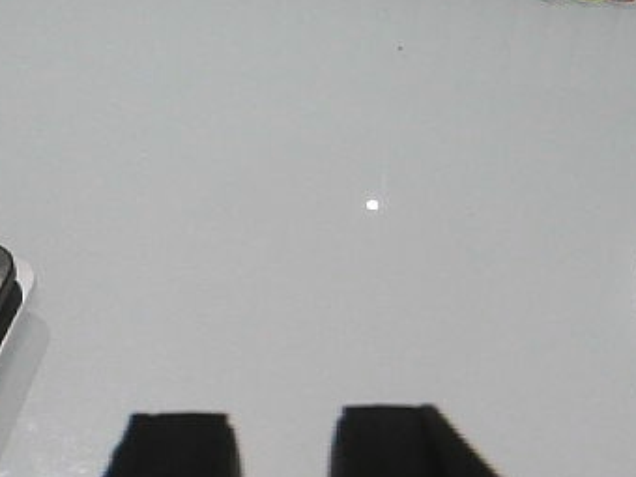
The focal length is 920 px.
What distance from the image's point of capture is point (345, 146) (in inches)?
24.28

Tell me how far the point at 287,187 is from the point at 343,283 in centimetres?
9.5

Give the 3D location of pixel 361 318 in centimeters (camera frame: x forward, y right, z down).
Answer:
(48.8, 2.3, 4.2)

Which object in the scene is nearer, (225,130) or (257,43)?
(225,130)

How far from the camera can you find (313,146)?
0.61 meters

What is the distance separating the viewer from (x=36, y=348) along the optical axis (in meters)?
0.46

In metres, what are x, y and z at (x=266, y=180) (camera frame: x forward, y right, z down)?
(0.582, -0.033, -0.037)

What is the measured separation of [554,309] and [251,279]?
0.537ft

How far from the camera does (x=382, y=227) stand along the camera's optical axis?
1.804 feet

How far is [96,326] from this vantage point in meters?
0.47

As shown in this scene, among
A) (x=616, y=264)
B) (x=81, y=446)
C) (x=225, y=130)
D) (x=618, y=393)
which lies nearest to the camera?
(x=81, y=446)

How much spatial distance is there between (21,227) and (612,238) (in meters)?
0.35

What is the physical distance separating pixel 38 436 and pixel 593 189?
1.206 feet

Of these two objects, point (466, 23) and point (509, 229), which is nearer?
point (509, 229)

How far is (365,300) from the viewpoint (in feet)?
1.64

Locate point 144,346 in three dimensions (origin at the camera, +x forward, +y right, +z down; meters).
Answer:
(0.463, -0.088, 0.055)

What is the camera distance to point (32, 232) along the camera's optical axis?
530 mm

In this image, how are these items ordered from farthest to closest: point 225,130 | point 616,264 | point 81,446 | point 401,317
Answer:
point 225,130 > point 616,264 > point 401,317 > point 81,446

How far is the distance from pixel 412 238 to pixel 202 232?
123mm

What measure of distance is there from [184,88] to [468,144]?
20.9cm

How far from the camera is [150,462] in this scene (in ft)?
0.31

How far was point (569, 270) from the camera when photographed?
52.7 cm

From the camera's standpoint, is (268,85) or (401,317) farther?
(268,85)
